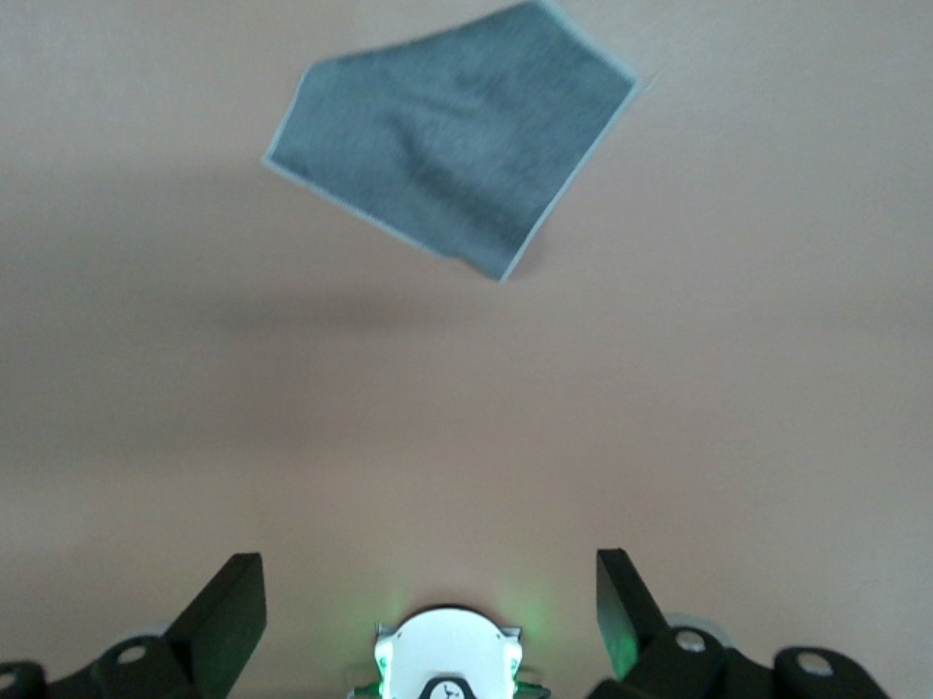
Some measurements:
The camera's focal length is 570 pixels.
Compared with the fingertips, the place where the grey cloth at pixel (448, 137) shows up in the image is higher.
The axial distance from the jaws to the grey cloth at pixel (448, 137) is 13.6 inches.
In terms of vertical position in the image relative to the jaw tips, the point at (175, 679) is further down.
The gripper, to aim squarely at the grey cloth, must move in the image up.
